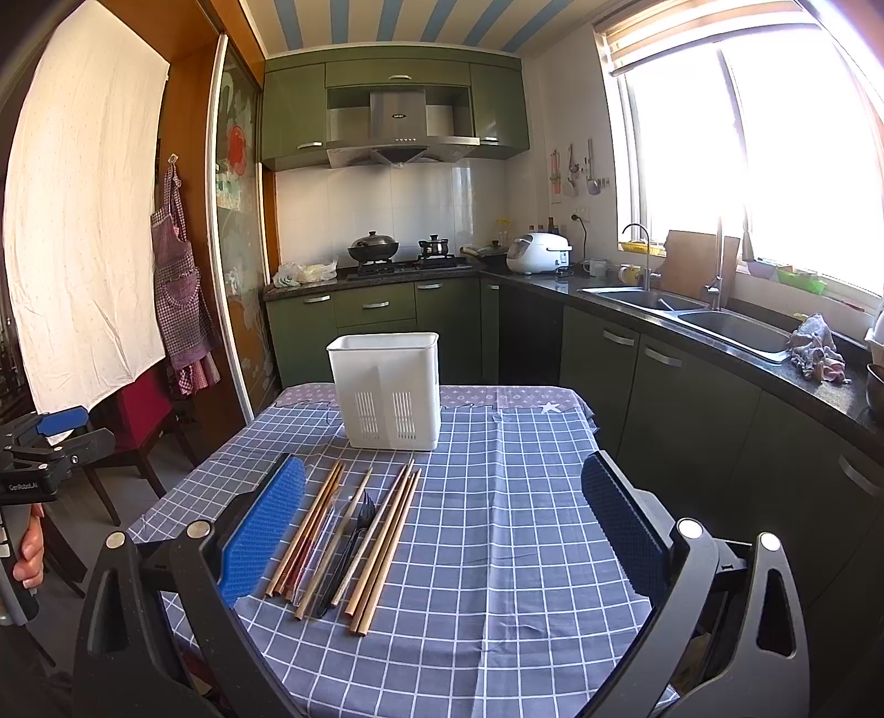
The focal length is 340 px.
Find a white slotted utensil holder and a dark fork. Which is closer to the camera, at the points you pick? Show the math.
White slotted utensil holder: at (386, 389), depth ≈ 43.8 cm
Dark fork: at (359, 524), depth ≈ 34.2 cm
Comparison: 34.2 < 43.8
Closer: dark fork
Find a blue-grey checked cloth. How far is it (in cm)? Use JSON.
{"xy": [525, 497], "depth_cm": 37.1}
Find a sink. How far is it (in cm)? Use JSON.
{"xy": [718, 323], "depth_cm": 82.8}
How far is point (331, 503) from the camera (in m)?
0.373
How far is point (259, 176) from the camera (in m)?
1.641
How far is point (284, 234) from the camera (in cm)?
209.0
